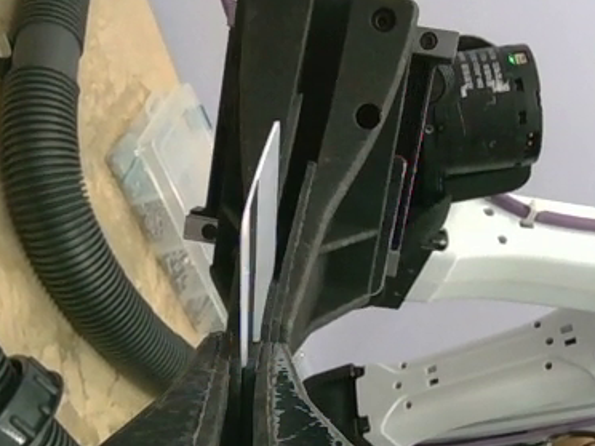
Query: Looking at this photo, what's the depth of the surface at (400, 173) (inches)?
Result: 10
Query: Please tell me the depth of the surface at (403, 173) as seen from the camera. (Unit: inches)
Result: 10
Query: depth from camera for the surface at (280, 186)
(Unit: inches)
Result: 8
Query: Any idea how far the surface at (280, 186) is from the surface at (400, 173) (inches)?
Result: 2
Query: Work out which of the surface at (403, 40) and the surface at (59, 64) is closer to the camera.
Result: surface at (403, 40)
